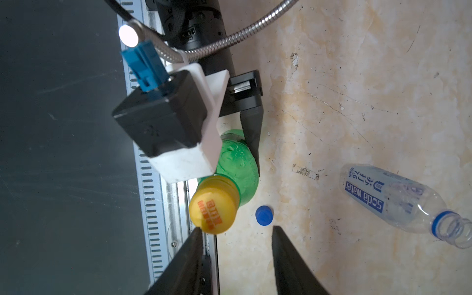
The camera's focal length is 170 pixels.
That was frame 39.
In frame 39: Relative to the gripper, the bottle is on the right.
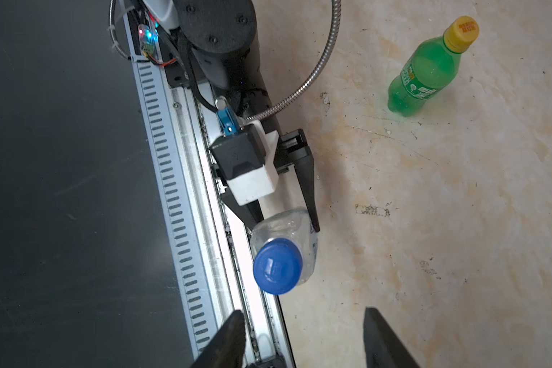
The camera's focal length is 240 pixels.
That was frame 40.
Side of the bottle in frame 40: right.
